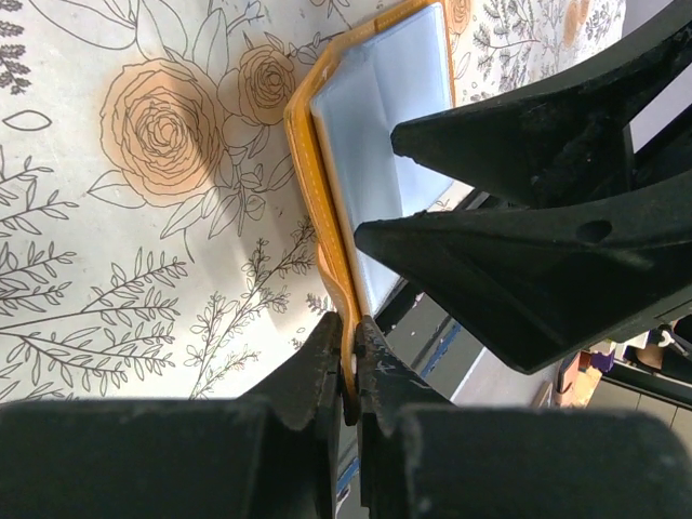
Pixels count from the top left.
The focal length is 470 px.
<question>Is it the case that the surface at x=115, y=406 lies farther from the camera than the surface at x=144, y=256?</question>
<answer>no</answer>
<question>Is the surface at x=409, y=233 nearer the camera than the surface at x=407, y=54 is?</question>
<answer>yes</answer>
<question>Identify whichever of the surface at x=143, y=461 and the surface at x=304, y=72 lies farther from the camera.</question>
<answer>the surface at x=304, y=72</answer>
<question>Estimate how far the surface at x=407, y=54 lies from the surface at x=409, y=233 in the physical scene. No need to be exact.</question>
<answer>95mm</answer>
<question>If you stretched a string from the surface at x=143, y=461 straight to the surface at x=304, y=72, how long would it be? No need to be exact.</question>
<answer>162mm</answer>
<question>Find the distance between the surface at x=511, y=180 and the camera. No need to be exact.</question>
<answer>198mm</answer>
